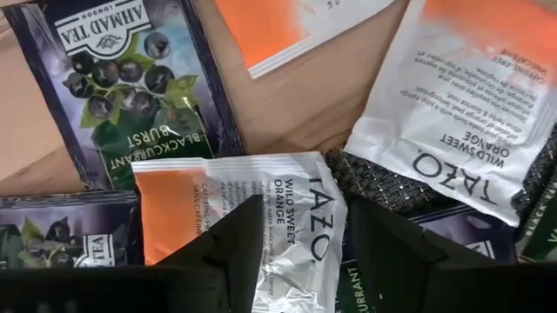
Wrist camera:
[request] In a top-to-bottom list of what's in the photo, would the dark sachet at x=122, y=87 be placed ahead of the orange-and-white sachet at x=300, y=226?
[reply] yes
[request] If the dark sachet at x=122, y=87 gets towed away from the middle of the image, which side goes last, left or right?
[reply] right
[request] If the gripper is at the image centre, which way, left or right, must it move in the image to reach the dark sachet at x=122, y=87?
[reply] left
